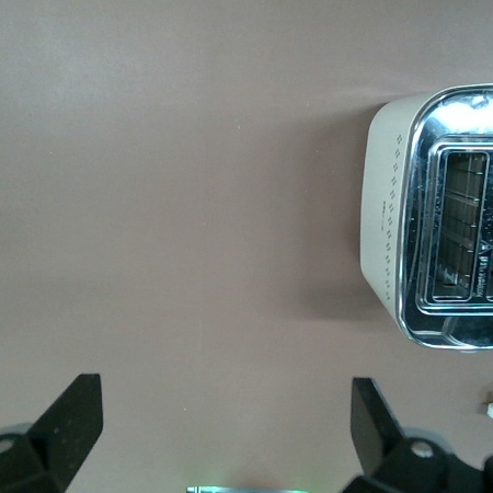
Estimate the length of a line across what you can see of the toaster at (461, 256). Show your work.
Real size: about 24.8 cm
Edges: (452, 349), (479, 85)
Size in the image = sqrt((479 - 452)^2 + (349 - 85)^2) = 265 px
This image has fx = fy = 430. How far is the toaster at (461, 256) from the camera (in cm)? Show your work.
Depth = focal length * real size / size in the image = 430 * 24.8 / 265 = 40.2 cm
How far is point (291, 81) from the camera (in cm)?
52.9
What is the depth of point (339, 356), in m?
0.613
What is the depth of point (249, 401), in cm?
63.0
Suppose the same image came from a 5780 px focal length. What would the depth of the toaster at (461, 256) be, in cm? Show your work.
Depth = focal length * real size / size in the image = 5780 * 24.8 / 265 = 540.9 cm
